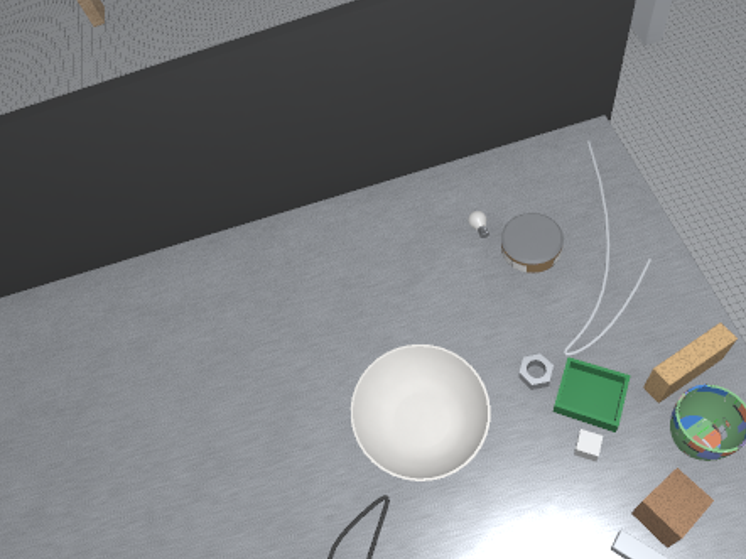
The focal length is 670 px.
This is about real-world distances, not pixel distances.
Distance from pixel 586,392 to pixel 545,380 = 2.1 inches
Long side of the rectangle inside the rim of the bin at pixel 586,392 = 2.6 inches
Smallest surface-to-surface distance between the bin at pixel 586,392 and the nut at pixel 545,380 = 0.5 inches
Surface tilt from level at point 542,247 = 1 deg
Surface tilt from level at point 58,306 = 0 deg
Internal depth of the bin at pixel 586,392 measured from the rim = 0.8 inches
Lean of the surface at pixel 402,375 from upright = 49 deg
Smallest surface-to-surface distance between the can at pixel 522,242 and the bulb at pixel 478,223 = 0.7 inches
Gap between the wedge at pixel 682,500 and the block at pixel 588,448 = 2.5 inches
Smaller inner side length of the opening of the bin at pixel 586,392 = 2.3 inches
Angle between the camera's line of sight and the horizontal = 60 deg
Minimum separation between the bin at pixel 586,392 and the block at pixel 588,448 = 0.7 inches
